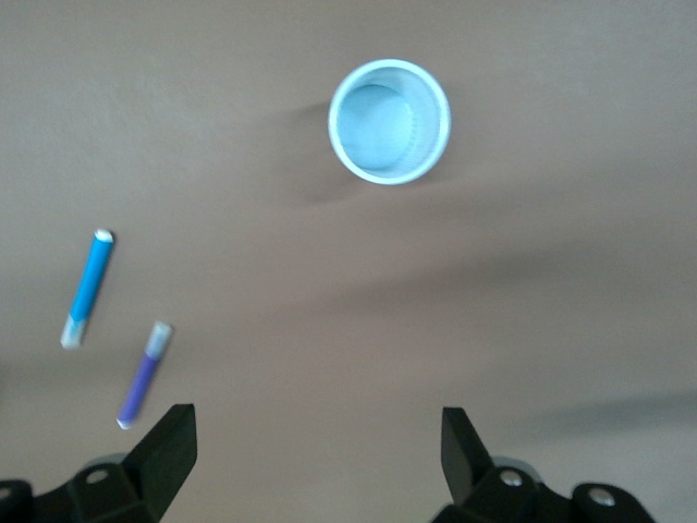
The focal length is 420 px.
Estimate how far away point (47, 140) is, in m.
0.395
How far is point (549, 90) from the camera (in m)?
0.409
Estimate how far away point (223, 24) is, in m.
0.378
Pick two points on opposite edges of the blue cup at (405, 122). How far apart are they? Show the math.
Real size ≈ 9.4 cm
Edges: (328, 122), (451, 122)
Size in pixels = 451 − 328 = 123 px
